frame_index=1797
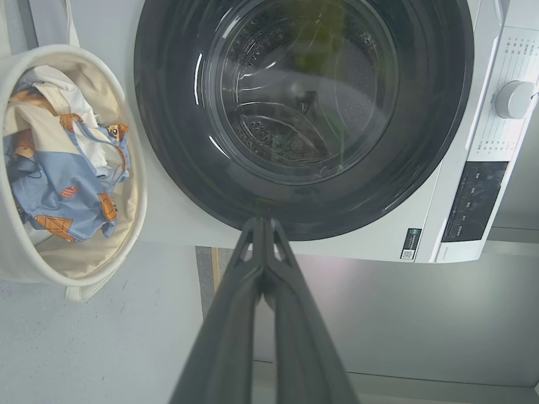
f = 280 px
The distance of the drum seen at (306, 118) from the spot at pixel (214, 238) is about 30 centimetres.
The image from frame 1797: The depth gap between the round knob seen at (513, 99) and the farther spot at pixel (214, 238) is 17 centimetres.
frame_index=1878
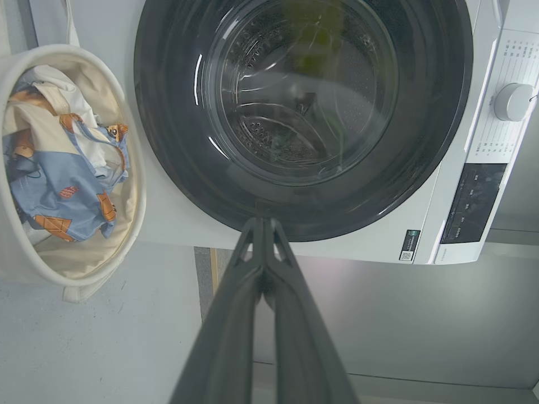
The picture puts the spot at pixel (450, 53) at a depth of 36 centimetres.
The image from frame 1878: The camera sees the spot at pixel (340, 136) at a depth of 46 centimetres.
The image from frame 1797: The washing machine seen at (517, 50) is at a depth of 37 centimetres.
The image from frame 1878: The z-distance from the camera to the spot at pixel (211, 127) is 48 centimetres.
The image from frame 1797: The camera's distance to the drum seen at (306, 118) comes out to 47 centimetres.
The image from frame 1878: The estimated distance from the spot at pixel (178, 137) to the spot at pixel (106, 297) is 57 centimetres.
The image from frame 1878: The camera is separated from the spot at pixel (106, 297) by 76 centimetres.
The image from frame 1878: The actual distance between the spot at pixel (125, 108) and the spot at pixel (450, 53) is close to 50 centimetres.
